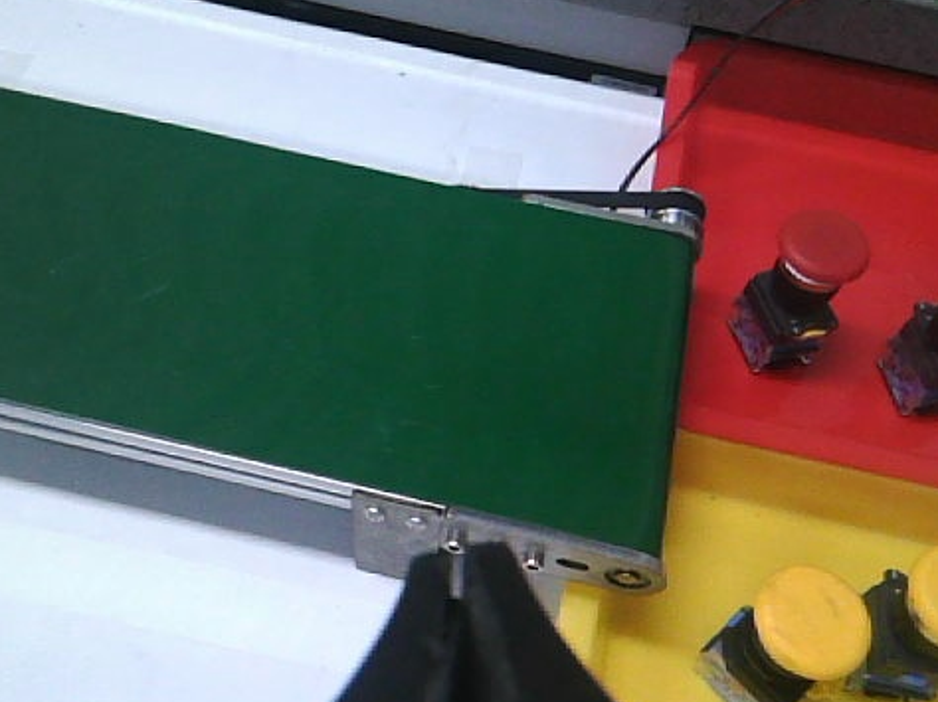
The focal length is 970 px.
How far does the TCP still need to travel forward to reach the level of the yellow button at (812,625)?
17.5 centimeters
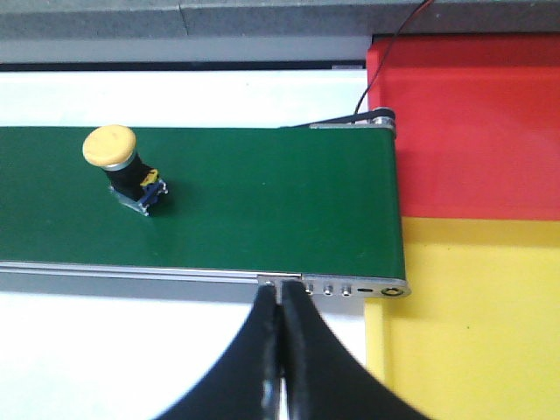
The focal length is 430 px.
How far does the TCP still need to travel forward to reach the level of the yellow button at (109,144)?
20.6 centimeters
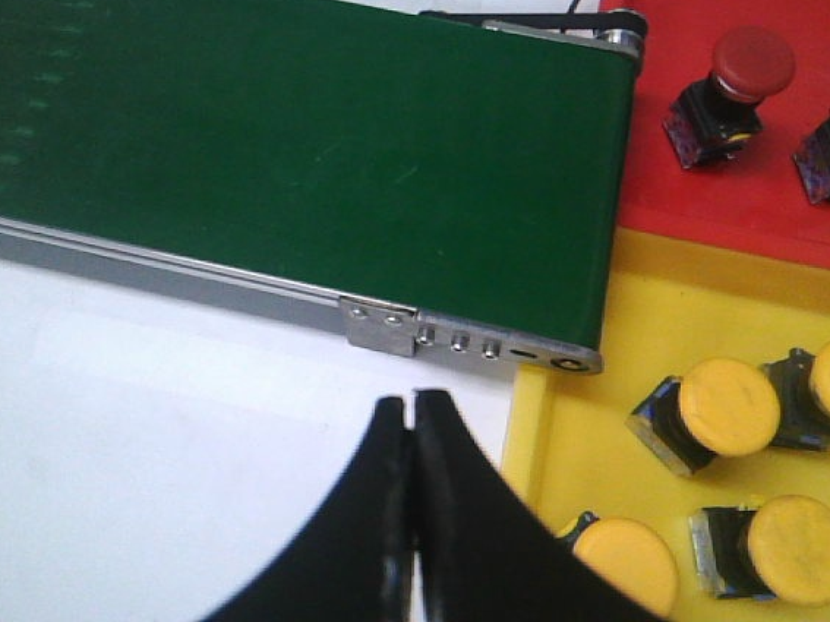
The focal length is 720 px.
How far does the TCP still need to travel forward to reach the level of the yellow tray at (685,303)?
24.4 centimeters
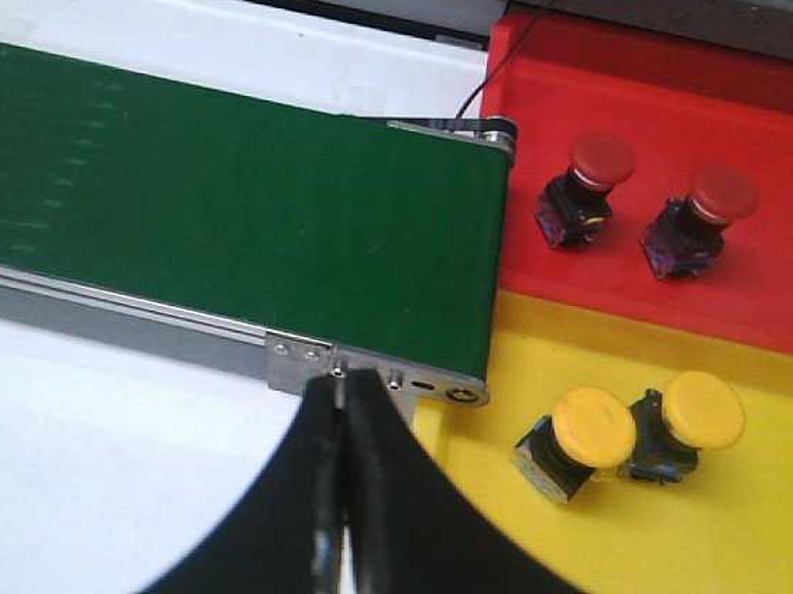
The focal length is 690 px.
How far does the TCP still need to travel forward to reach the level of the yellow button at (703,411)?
18.2 centimeters
